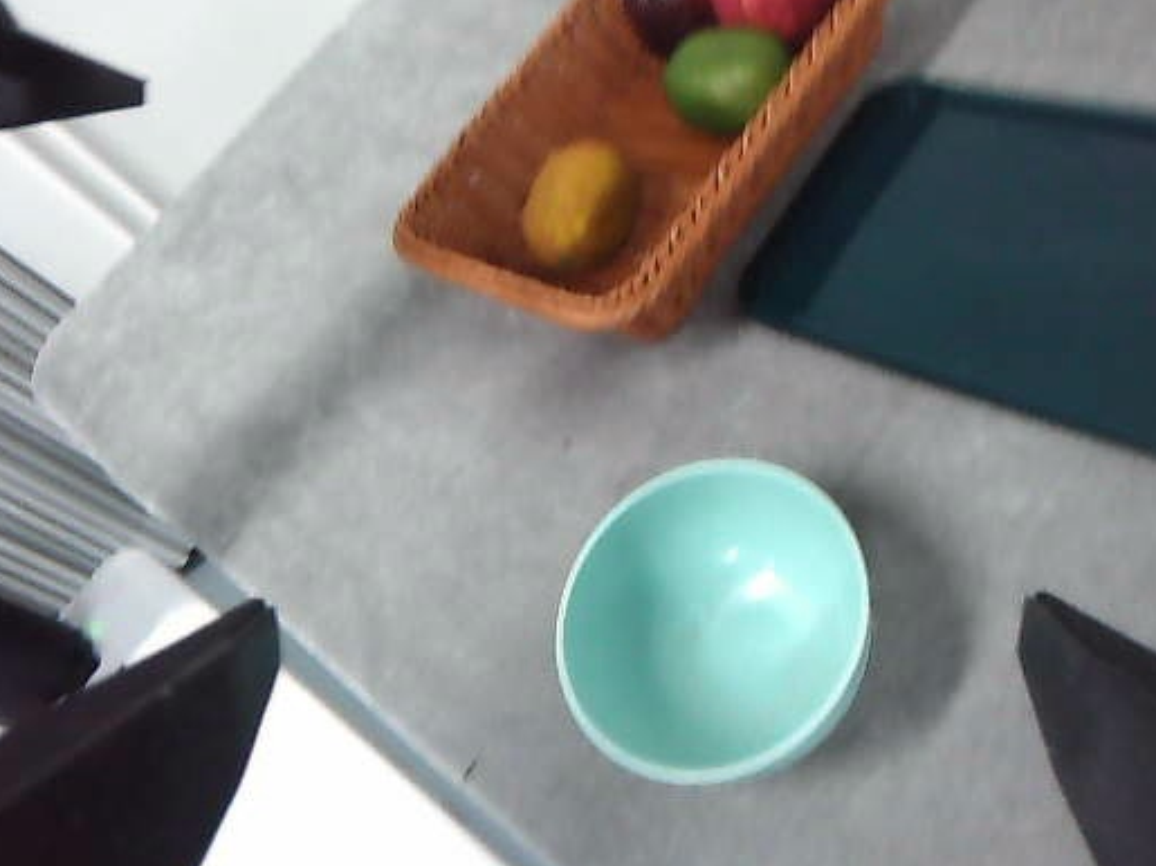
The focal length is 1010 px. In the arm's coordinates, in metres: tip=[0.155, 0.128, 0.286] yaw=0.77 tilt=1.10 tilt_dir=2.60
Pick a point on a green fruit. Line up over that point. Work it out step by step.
Green fruit: pixel (721, 75)
Spot straight below the gripper: below the image
Gap right in the image ≈ -0.054 m
Gap up in the image ≈ 0.392 m
Image right, in the arm's axes = (cos(yaw), sin(yaw)) = (cos(0.77), sin(0.77)) = (0.718, 0.696)
Image up, in the arm's axes = (-sin(yaw), cos(yaw)) = (-0.696, 0.718)
Move = gap right · image right + gap up · image up = -0.054 · (0.718, 0.696) + 0.392 · (-0.696, 0.718) = (-0.312, 0.244) m
Target = tip + move = (0.155, 0.128) + (-0.312, 0.244) = (-0.157, 0.372) m
Distance to move = √((-0.312)² + 0.244²) = 0.396 m
Lined up before moving (within 0.02 m)? 0.396 ≥ 0.02, so no
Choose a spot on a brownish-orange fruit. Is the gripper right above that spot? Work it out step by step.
Brownish-orange fruit: pixel (580, 200)
Spot straight below the gripper: below the image
Gap right in the image ≈ -0.136 m
Gap up in the image ≈ 0.341 m
Image right, in the arm's axes = (cos(yaw), sin(yaw)) = (cos(0.77), sin(0.77)) = (0.718, 0.696)
Image up, in the arm's axes = (-sin(yaw), cos(yaw)) = (-0.696, 0.718)
Move = gap right · image right + gap up · image up = -0.136 · (0.718, 0.696) + 0.341 · (-0.696, 0.718) = (-0.335, 0.150) m
Target = tip + move = (0.155, 0.128) + (-0.335, 0.150) = (-0.180, 0.278) m
Distance to move = √((-0.335)² + 0.150²) = 0.367 m
Lined up (within 0.02 m)? 0.367 ≥ 0.02, so no
